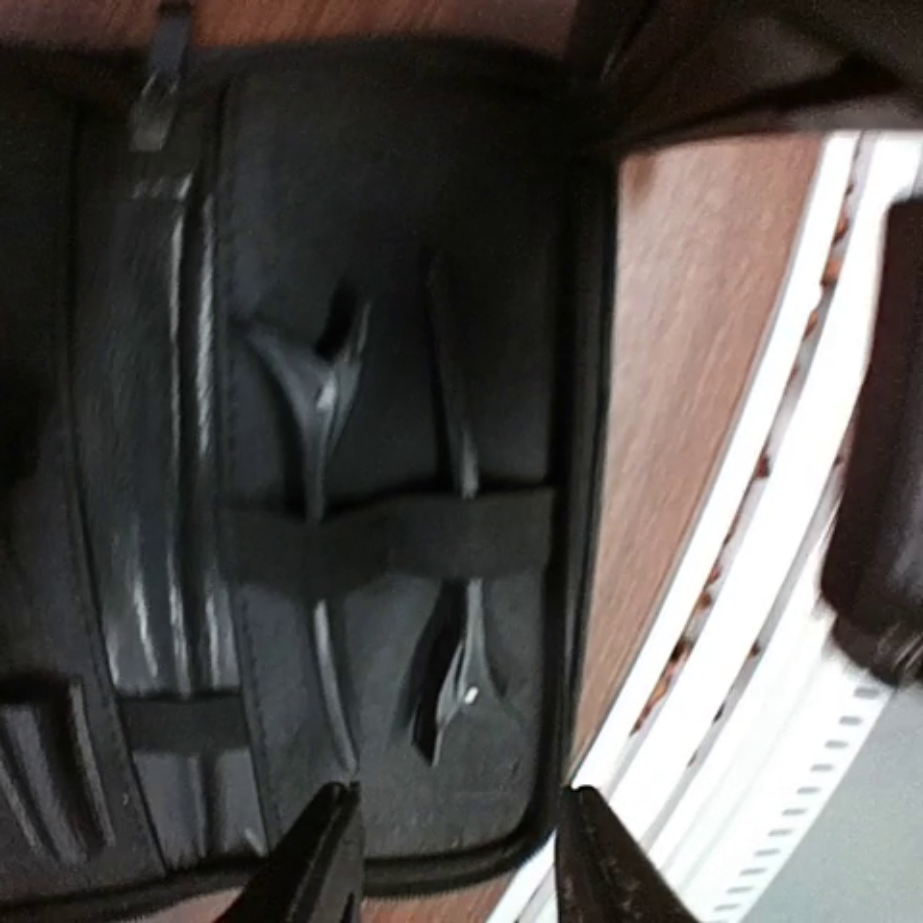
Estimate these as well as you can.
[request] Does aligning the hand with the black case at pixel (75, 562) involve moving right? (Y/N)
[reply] N.
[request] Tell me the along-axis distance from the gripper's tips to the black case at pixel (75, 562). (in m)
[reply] 0.043
